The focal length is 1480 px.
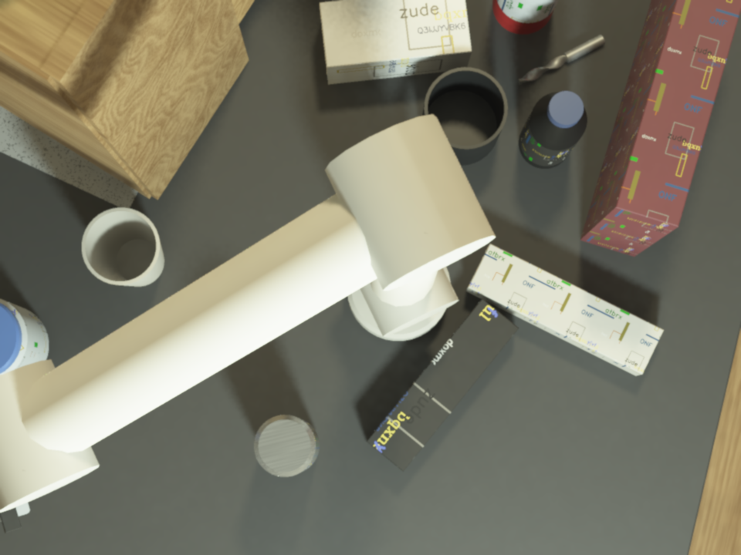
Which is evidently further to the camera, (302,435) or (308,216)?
(302,435)

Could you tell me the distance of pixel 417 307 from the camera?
1.267 meters

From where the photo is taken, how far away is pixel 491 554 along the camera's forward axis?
1.389 metres

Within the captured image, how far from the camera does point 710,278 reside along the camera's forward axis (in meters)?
1.420

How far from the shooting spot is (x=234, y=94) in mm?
1437

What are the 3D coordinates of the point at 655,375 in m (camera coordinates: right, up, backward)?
(0.272, -0.094, -1.409)

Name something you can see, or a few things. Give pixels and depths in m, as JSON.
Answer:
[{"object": "cup", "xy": [123, 248], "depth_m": 1.415}, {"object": "mug", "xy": [468, 111], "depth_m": 1.433}]

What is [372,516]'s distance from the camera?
139.3 centimetres

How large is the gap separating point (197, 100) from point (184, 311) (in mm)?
453

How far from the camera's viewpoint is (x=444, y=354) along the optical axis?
1371mm

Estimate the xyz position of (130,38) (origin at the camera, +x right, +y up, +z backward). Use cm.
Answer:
(-16.9, 16.9, -104.5)

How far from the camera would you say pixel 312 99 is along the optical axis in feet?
4.714

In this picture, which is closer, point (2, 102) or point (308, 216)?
point (308, 216)

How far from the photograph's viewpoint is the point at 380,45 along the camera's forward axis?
137.5cm

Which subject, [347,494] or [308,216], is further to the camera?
[347,494]

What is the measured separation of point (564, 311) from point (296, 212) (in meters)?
0.273

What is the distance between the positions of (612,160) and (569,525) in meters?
0.345

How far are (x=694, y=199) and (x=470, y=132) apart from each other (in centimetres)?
22.6
